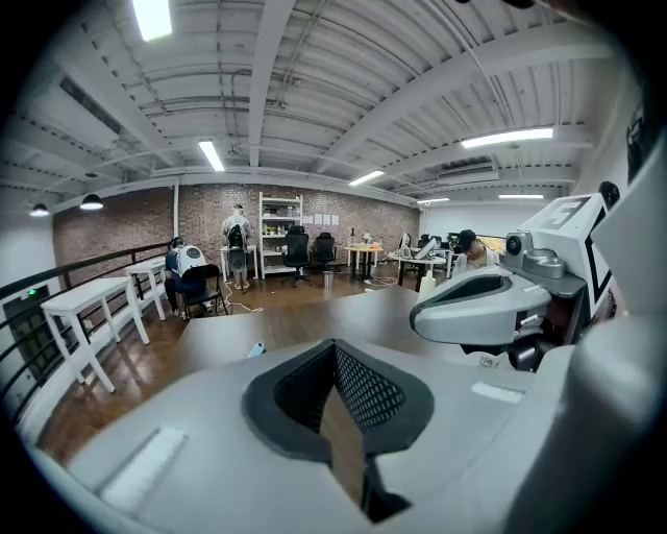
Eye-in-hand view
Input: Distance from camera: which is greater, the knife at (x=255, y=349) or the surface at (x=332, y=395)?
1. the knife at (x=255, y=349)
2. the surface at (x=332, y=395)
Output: 1.
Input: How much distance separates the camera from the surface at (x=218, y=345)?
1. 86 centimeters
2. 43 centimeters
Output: 2.
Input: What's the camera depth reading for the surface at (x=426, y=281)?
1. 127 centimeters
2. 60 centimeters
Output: 2.
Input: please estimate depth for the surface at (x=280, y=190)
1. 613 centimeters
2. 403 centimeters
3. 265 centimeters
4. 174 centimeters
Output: 2.
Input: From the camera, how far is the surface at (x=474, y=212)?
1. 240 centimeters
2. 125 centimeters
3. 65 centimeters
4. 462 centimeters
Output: 4.
